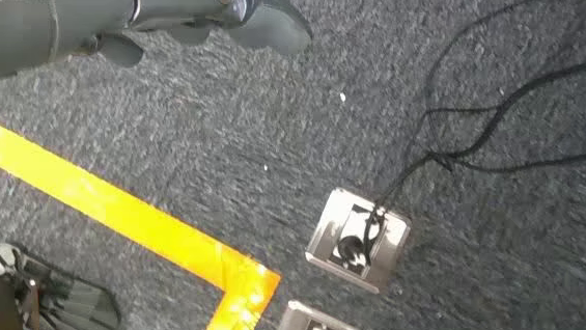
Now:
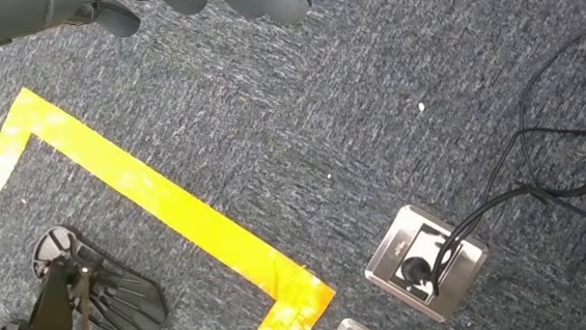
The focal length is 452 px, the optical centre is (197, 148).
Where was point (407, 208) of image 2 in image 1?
[337, 191]
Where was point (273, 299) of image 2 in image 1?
[222, 291]
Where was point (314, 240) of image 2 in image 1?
[257, 230]
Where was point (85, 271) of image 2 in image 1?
[33, 284]
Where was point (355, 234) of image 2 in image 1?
[293, 220]
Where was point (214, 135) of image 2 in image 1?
[154, 138]
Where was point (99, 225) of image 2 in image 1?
[44, 238]
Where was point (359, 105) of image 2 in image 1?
[288, 99]
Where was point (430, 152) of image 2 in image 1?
[354, 137]
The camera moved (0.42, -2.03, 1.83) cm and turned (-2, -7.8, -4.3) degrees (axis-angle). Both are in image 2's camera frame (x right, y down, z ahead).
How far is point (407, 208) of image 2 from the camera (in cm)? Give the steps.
Same point in image 1: (337, 191)
Lens distortion: small
With the camera's turn undone = (337, 191) rotated by (2, 7.8, 4.3) degrees = (404, 190)
Disparity in y = 190 − 208 = -18 px
Pixels from centre = 190 − 148 = 42 px
Depth = (focal length × move down − pixels from centre × move ahead) / disparity = (452 × (-2.03) − 42 × 1.83) / (-18) = (-917.56 − 76.86) / (-18) = -994.42 / (-18) = 55.2 cm
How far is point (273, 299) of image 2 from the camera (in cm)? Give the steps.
Same point in image 1: (222, 291)
Lens distortion: small
With the camera's turn undone = (222, 291) rotated by (2, 7.8, 4.3) degrees = (274, 280)
Disparity in y = 280 − 299 = -19 px
Pixels from centre = 280 − 148 = 132 px
Depth = (focal length × move down − pixels from centre × move ahead) / disparity = (452 × (-2.03) − 132 × 1.83) / (-19) = (-917.56 − 241.56) / (-19) = -1159.12 / (-19) = 61.0 cm
